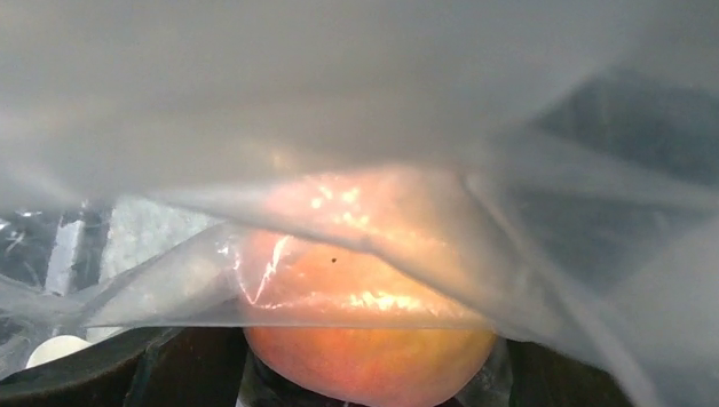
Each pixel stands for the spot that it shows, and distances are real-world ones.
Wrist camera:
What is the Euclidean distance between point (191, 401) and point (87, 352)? 2.3 cm
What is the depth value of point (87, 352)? 9.0 cm
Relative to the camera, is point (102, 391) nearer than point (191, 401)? yes
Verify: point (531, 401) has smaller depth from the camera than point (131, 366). no
